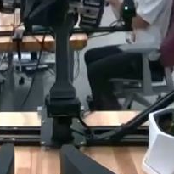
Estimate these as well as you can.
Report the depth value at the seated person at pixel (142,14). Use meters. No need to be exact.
2.2 m.

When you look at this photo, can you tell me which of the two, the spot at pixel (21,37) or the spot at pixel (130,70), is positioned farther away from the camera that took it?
The spot at pixel (130,70).

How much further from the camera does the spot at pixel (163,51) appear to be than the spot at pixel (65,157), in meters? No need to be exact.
2.2 m.

